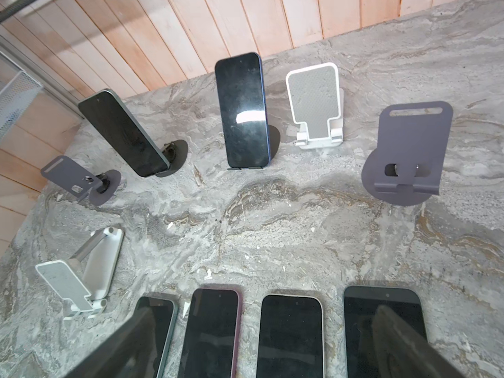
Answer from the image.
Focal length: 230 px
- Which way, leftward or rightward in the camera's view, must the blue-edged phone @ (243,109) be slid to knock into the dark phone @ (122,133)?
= leftward
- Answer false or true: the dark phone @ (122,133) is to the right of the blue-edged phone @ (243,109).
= false
